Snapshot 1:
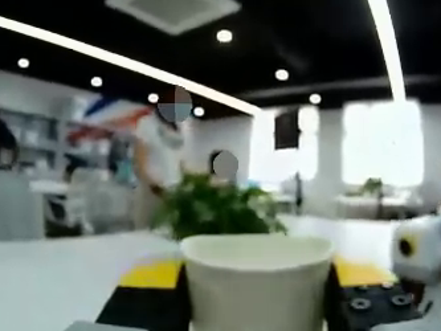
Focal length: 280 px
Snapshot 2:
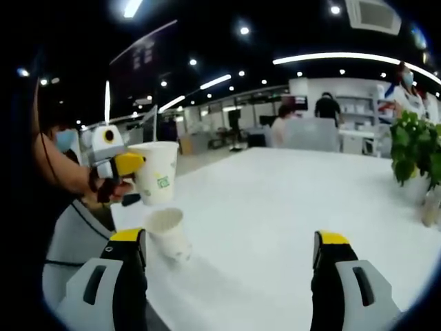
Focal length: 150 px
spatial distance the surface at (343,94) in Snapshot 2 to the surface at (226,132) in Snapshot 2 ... 15.6 ft
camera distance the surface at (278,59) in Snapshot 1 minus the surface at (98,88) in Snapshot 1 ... -3.9 ft
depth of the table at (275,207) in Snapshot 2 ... 1.3 ft
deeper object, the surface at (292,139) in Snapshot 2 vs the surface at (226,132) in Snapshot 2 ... The surface at (226,132) in Snapshot 2
